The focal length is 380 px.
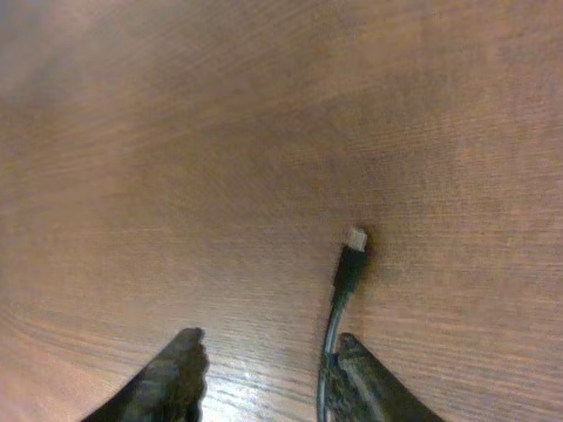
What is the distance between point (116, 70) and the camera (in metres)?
0.267

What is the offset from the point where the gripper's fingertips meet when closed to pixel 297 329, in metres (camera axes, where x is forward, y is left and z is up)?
(0.089, -0.011, -0.023)

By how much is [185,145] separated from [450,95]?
0.147 metres

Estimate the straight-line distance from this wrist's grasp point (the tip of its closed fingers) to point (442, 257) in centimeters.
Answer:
8.0

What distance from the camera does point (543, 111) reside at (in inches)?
4.73

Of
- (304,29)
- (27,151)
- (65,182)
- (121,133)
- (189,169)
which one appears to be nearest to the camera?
(304,29)

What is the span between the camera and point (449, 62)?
0.444 feet

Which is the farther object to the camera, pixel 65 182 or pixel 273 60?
pixel 65 182

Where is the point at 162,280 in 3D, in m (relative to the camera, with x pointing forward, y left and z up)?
(0.249, 0.079, -0.046)

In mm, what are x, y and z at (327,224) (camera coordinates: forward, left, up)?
(170, -20, -6)

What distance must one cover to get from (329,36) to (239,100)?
57 millimetres

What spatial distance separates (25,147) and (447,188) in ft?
1.345

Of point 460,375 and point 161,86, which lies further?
point 161,86

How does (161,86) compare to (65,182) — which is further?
(65,182)

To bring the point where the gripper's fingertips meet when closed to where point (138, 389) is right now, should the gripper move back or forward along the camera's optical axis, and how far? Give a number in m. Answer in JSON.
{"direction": "back", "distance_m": 0.033}

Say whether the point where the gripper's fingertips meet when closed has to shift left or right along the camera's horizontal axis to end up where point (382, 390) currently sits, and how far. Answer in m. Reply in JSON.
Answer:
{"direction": "right", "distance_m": 0.020}

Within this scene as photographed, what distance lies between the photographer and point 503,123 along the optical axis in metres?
0.127

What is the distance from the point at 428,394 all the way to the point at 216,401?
5.10 inches

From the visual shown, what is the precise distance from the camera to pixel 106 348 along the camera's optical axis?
0.995 ft

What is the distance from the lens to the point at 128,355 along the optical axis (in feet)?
0.929

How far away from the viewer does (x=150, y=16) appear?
239mm

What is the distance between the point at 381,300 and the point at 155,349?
0.175m

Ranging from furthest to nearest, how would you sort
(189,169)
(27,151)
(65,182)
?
(27,151)
(65,182)
(189,169)

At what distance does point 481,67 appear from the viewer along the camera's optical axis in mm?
130

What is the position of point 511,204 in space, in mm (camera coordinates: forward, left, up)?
(127, -76, 2)

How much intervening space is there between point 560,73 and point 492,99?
0.019 meters

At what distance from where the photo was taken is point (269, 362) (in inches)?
7.75
